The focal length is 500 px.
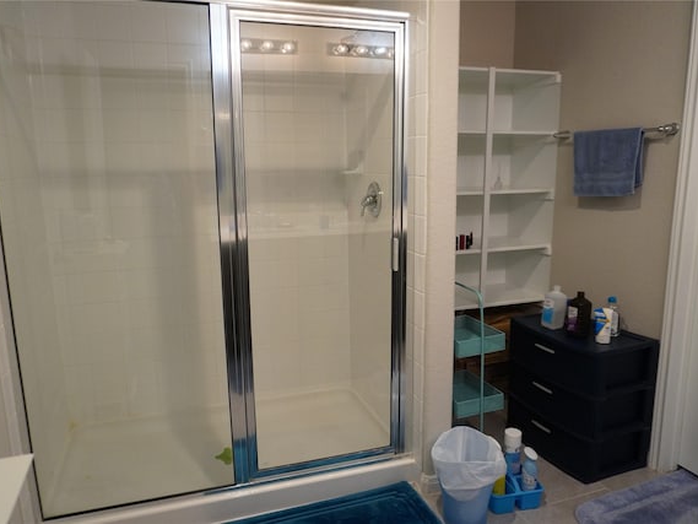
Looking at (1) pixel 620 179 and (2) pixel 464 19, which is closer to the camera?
(1) pixel 620 179

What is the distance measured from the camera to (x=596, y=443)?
2.21 meters

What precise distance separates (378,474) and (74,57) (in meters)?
2.32

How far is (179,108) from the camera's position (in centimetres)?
235

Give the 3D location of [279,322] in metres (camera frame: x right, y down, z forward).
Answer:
(-0.40, 0.34, 2.81)

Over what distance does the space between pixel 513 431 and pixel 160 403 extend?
173 cm

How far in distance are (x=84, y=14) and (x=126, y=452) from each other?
1991mm

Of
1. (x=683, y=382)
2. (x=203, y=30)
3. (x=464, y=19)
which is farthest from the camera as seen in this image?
(x=464, y=19)

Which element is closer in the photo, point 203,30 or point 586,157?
point 203,30

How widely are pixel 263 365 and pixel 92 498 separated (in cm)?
102

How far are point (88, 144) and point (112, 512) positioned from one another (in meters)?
1.63

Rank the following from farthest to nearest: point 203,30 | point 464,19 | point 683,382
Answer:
point 464,19
point 683,382
point 203,30

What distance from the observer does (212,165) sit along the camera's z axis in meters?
2.26

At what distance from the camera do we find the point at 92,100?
2326mm

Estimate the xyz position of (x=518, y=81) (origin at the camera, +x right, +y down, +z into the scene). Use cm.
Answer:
(98, -105, 291)

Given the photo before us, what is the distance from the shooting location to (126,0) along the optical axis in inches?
80.3

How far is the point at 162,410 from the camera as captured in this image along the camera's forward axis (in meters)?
2.54

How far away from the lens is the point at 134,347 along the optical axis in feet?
8.26

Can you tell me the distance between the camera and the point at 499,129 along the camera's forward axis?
3.00m

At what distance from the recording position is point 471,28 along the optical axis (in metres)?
2.96

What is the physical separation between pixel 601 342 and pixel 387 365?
3.22 feet

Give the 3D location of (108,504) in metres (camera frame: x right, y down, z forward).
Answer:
(-0.94, 0.95, 1.92)

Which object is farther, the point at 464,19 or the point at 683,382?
the point at 464,19
